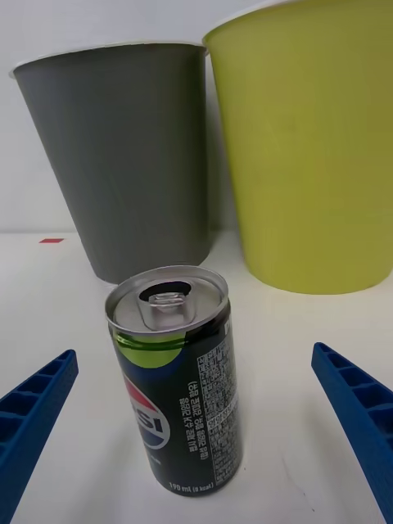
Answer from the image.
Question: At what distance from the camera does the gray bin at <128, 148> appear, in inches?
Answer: about 11.6 inches

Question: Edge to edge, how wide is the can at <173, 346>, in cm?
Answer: about 4.7 centimetres

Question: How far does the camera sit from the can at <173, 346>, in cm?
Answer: about 11.6 centimetres

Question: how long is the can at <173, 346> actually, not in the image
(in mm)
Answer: about 111 millimetres

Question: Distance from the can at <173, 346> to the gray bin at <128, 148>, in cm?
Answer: about 22.9 centimetres

